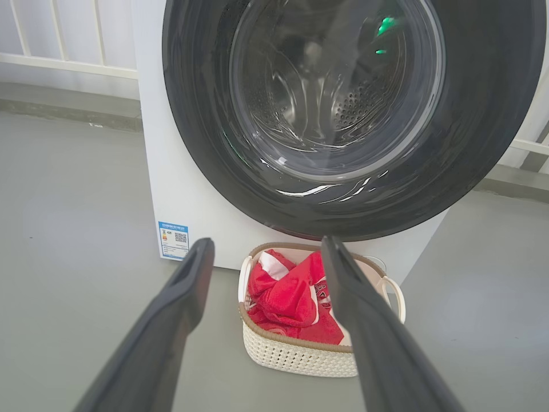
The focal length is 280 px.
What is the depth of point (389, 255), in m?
0.618
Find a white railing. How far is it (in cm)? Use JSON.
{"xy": [90, 67], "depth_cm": 129.0}
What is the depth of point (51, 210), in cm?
82.2
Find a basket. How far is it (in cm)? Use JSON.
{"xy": [281, 352], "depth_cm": 44.5}
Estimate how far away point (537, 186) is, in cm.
132.4
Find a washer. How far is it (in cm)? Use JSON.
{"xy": [334, 107], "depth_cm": 49.9}
